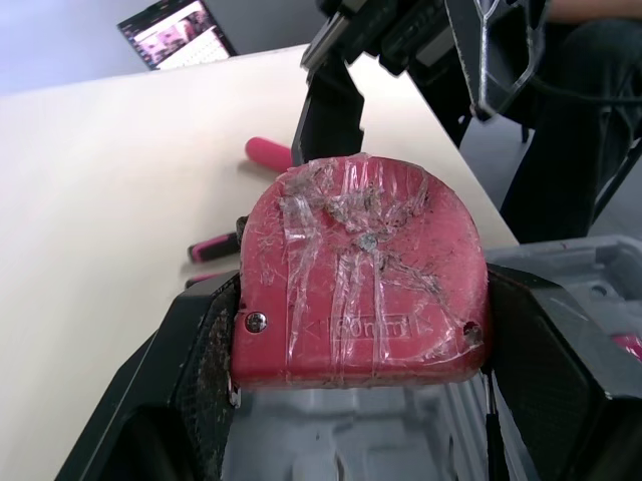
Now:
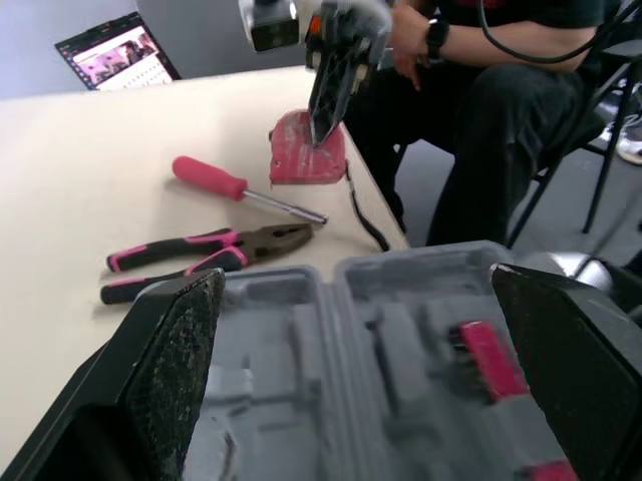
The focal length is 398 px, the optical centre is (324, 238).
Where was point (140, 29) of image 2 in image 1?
[197, 4]
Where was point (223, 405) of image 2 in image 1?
[326, 420]
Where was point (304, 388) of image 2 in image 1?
[416, 405]
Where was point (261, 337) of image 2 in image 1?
hidden
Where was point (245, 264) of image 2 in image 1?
hidden
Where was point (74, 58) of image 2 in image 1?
[136, 38]
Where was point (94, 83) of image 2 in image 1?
[155, 62]
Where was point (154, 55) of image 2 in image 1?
[211, 30]
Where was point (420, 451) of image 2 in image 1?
out of view
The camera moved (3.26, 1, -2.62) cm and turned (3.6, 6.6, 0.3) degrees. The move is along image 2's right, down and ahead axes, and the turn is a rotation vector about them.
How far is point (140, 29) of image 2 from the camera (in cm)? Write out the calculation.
In image 1: (197, 4)
Lens distortion: small
Without the rotation = (197, 4) rotated by (-3.6, -6.6, -0.3) degrees = (149, 28)
Parallax in x = 149 - 140 = 9 px, too small to triangulate
Depth ≈ 90.7 cm
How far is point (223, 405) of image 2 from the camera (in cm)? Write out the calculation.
In image 1: (326, 420)
Lens distortion: small
Without the rotation = (326, 420) rotated by (-3.6, -6.6, -0.3) degrees = (280, 453)
Parallax in x = 280 - 223 = 57 px
Pixels from centre = 280 - 324 = -44 px
Depth = (focal length · move right - pixels from centre · move ahead) / parallax = (398 · 3.26 - (-44) · (-2.62)) / 57 = (1297.48 - 115.28) / 57 = 1182.2 / 57 = 20.7 cm
